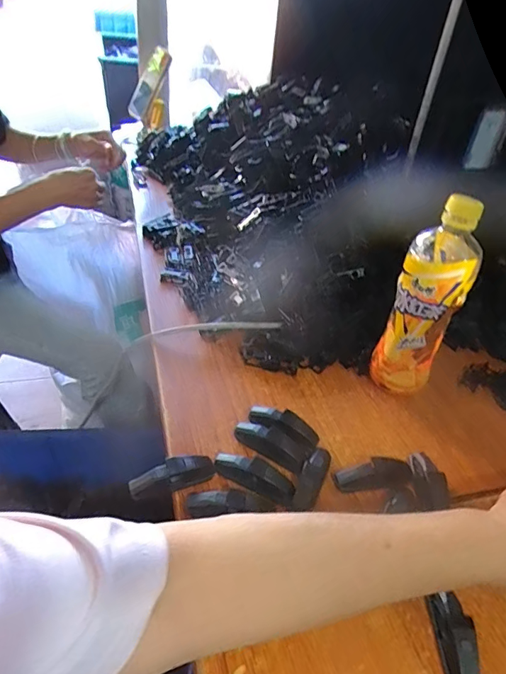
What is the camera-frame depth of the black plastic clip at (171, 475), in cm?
39.1
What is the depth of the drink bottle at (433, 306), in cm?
46.8
